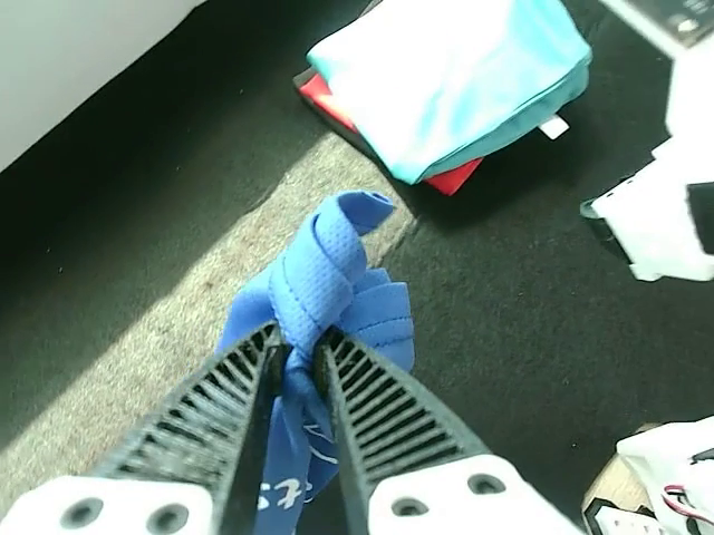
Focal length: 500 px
Prompt: is the table at x=524, y=302 closer than 62cm to the camera
Write 1 for yes and 0 for no.
Response: 1

Prompt: what is distance between the spot at x=126, y=512 and the table at x=524, y=302
(in centimetres)
Response: 36.1cm

Prompt: What is the depth value of the spot at x=234, y=129 in centimetres?
Response: 49.6cm

Prompt: How much farther from the viewer is the spot at x=59, y=337 than the spot at x=639, y=417 in centimetres?
Response: 11.1cm

Prompt: Estimate the camera's range to the spot at x=126, y=512. (in centimetres)
Response: 6.8cm

